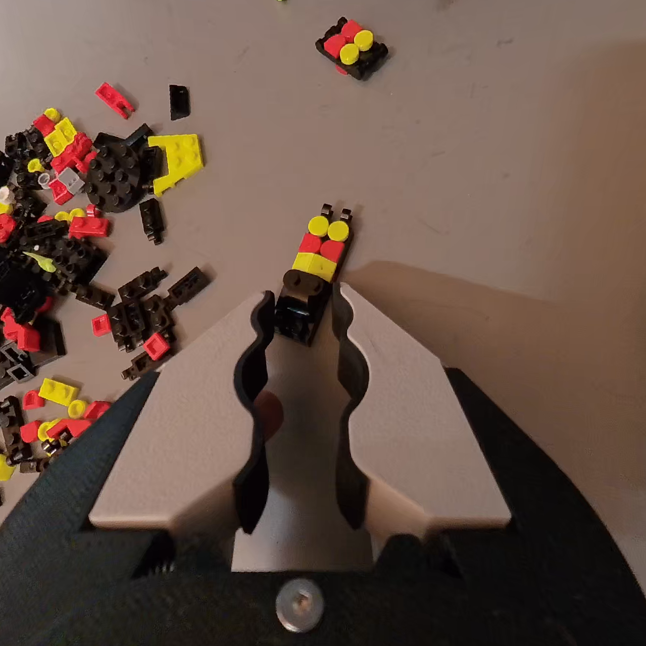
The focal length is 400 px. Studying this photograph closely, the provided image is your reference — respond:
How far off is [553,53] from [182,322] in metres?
0.183

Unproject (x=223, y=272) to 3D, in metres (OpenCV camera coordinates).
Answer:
(-0.043, -0.021, 0.166)

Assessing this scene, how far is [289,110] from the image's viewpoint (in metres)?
0.180

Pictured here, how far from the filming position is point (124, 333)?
0.162 metres

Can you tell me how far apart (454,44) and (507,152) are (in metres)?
0.056

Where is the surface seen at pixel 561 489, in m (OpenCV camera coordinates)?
(0.041, 0.029, 0.070)

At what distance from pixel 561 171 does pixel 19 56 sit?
284 millimetres

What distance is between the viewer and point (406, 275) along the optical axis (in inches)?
6.00

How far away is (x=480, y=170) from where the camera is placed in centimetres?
15.7

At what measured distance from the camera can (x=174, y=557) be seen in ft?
0.204

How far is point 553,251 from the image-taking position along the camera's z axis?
0.476 ft

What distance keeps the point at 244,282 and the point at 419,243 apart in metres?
0.071

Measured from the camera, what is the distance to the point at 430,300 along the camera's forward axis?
0.149m

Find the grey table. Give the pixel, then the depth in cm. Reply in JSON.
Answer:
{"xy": [501, 166], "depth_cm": 15.6}

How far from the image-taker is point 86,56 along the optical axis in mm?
211
